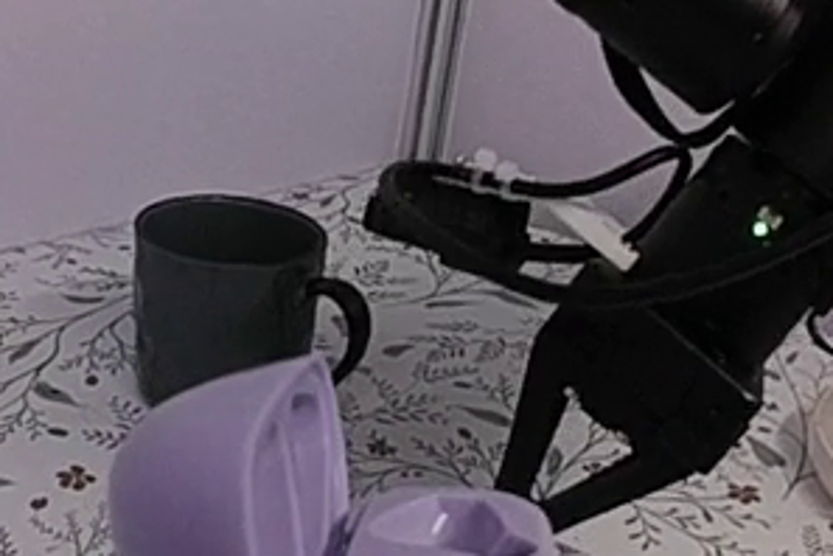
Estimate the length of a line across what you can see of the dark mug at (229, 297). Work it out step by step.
Physical span ≈ 8.7 cm
Edge pixels: (132, 302), (320, 293)
Span in the image = √((320 - 132)² + (302 - 293)²) = 188 px
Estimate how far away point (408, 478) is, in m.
0.421
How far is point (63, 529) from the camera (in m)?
0.342
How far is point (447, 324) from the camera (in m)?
0.585
